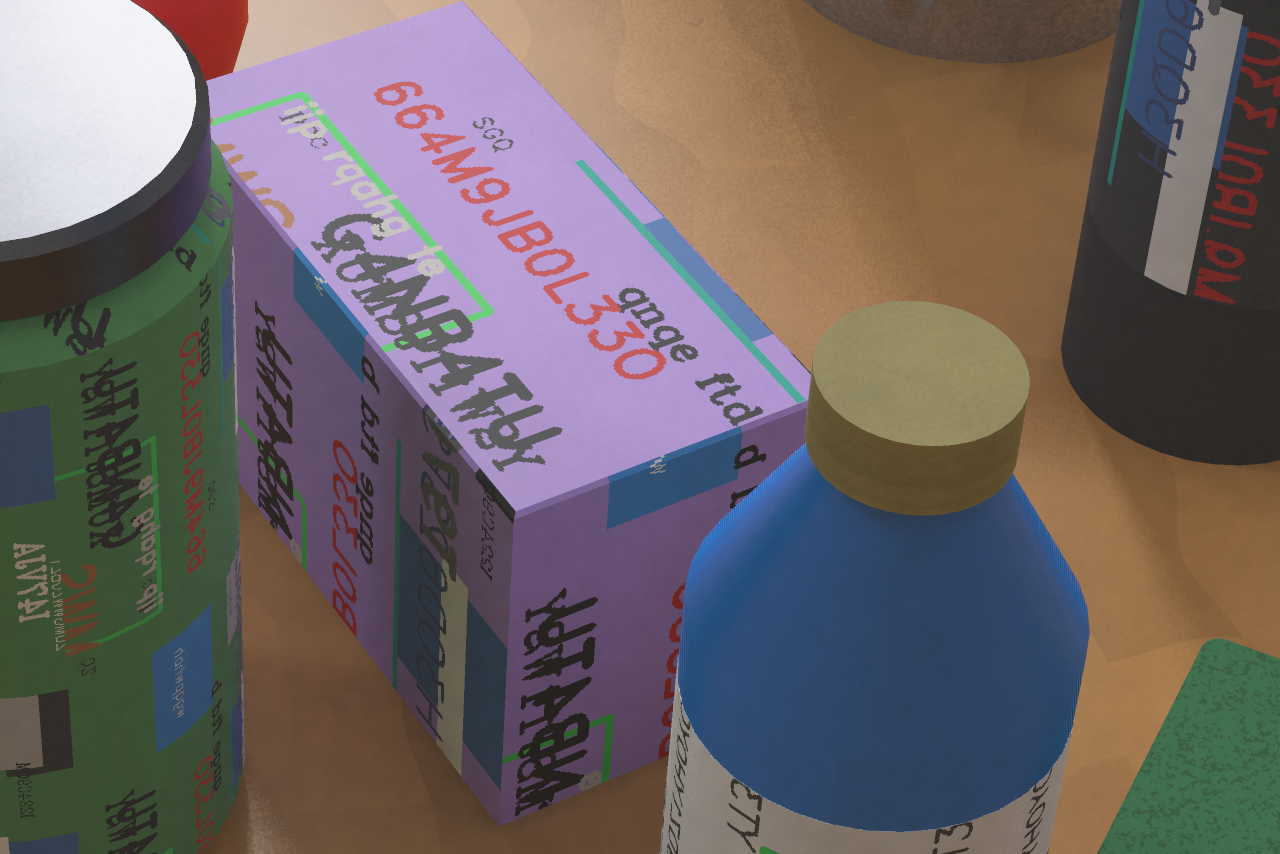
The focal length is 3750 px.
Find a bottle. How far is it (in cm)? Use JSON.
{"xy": [882, 618], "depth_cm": 52.1}
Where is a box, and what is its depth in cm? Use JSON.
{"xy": [486, 394], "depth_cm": 62.2}
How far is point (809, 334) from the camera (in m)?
0.754
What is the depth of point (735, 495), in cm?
63.0
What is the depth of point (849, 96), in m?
0.813
